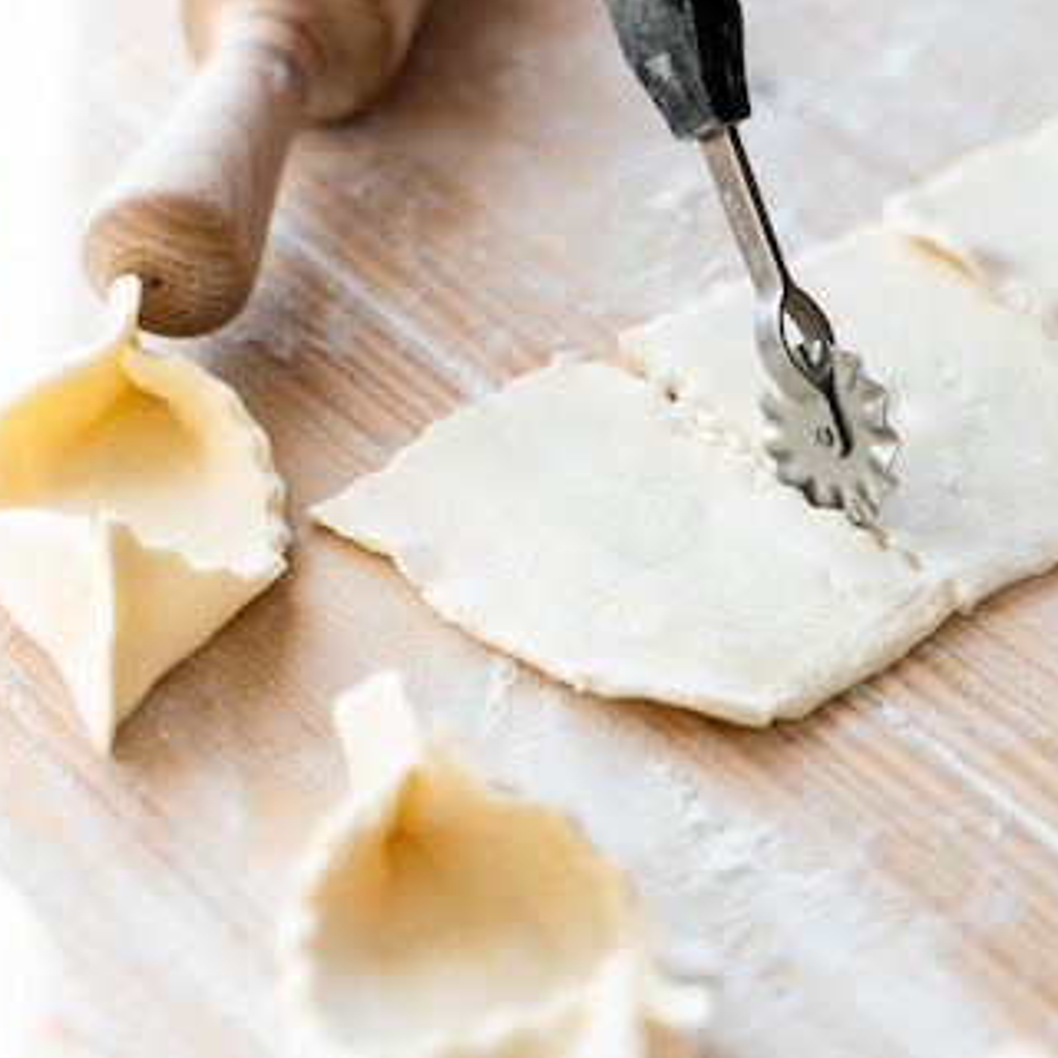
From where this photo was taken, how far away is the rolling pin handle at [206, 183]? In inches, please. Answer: Roughly 33.3 in.
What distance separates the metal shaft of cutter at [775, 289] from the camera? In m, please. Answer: Roughly 0.822 m from the viewpoint.
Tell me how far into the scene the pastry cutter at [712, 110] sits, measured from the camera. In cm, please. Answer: The camera is 79.9 cm from the pastry cutter at [712, 110].
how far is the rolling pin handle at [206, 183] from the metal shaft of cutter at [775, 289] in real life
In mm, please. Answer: About 132 mm apart.
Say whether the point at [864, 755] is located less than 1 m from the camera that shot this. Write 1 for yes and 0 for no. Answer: 1
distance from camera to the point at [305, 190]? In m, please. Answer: Approximately 0.929 m.
